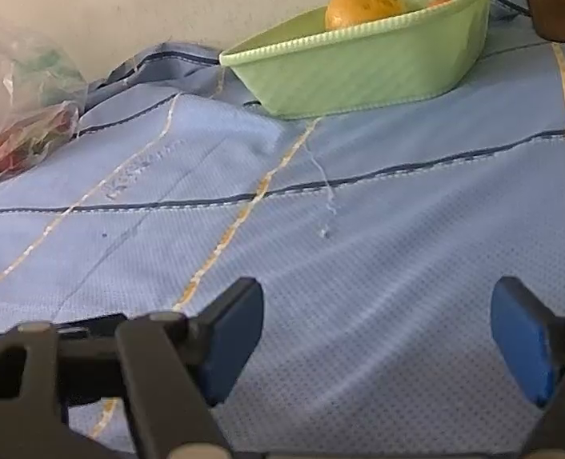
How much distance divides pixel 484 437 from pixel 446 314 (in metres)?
0.051

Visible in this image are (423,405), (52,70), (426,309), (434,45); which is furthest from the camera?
(52,70)

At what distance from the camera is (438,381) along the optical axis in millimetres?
162

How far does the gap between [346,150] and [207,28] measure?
32.3 cm

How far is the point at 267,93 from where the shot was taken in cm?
39.1

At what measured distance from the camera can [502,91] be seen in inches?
12.41

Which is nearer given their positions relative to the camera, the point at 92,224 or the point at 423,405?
the point at 423,405

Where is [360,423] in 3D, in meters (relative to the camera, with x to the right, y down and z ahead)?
(0.020, 0.054, 0.160)

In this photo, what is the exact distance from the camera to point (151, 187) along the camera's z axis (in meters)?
0.376

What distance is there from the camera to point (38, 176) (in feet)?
1.653

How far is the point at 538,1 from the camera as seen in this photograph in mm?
429

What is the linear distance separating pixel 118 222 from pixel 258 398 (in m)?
0.193

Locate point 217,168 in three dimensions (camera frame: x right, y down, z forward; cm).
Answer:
(-4.0, -3.7, 36.2)

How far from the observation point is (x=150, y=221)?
1.088ft

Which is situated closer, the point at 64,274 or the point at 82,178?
the point at 64,274

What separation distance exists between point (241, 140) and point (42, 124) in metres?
0.284

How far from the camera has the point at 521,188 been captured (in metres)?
0.225

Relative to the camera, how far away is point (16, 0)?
0.620 meters

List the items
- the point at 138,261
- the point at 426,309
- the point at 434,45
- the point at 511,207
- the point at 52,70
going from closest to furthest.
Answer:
the point at 426,309 < the point at 511,207 < the point at 138,261 < the point at 434,45 < the point at 52,70

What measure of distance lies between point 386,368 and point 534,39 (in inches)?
12.70

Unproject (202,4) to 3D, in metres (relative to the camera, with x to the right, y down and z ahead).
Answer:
(-0.084, -0.220, 0.562)

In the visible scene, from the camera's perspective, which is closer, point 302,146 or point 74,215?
point 302,146

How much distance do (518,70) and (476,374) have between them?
0.245m
